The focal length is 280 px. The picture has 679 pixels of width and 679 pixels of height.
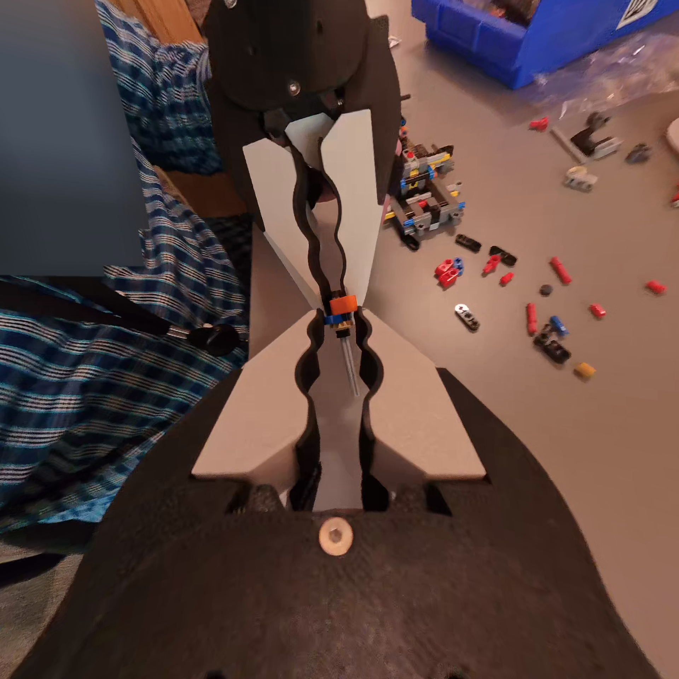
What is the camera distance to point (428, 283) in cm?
23.8

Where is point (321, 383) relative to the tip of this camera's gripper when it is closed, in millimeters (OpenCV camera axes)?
(-14, 49, 68)

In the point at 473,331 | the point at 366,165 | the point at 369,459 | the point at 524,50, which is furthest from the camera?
the point at 524,50

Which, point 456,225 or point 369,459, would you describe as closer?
point 369,459

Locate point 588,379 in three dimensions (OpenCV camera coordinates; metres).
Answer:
(0.161, 0.026, 0.185)

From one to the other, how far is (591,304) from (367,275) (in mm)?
169

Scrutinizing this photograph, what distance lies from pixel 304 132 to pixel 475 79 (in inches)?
13.02

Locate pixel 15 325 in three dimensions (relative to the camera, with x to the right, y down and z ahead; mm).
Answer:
(-185, -8, 162)

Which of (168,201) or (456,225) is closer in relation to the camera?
(456,225)

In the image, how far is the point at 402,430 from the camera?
2.88 inches

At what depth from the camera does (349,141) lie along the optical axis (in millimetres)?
133

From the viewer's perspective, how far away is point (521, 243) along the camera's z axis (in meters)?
0.237

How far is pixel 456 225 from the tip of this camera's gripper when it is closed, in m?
0.172

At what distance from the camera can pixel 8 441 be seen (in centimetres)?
16.2

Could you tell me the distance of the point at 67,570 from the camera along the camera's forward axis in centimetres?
95.4

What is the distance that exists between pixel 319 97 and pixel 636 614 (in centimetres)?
28.7

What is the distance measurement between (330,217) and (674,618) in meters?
0.346

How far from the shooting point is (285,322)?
0.251m

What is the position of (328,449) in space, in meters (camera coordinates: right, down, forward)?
(-0.008, 0.077, 0.199)

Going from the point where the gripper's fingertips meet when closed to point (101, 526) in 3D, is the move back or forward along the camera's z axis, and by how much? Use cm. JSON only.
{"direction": "back", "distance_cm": 9.8}

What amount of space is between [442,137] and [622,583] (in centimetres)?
38.2

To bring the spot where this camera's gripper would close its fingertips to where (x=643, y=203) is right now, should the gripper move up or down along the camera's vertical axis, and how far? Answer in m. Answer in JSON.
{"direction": "up", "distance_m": 0.094}

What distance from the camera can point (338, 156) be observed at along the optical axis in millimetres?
136

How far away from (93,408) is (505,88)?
1.671 ft

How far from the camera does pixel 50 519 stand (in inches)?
10.24

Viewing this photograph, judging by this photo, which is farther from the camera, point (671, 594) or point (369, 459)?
point (671, 594)

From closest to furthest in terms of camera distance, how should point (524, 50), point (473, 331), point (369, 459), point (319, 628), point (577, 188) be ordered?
1. point (319, 628)
2. point (369, 459)
3. point (473, 331)
4. point (577, 188)
5. point (524, 50)
